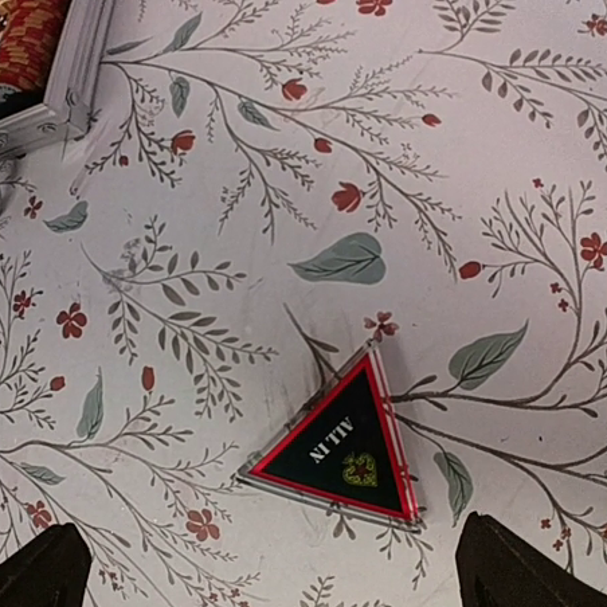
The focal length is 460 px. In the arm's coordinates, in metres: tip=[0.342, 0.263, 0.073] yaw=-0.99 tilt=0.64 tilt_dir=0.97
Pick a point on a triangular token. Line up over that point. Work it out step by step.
Triangular token: pixel (337, 454)
Spot straight below the gripper: (318, 491)
Error right in the picture ≈ 0.007 m
Error up in the picture ≈ 0.012 m
Picture right, in the arm's axes = (cos(yaw), sin(yaw)) = (cos(-0.99), sin(-0.99)) = (0.549, -0.836)
Picture up, in the arm's axes = (-sin(yaw), cos(yaw)) = (0.836, 0.549)
Move = error right × picture right + error up × picture up = 0.007 × (0.549, -0.836) + 0.012 × (0.836, 0.549) = (0.014, 0.001) m
Target = tip + move = (0.342, 0.263) + (0.014, 0.001) = (0.356, 0.264) m
Distance to move = √(0.014² + 0.001²) = 0.014 m
Lined up before moving (within 0.02 m)? 0.014 < 0.02, so yes
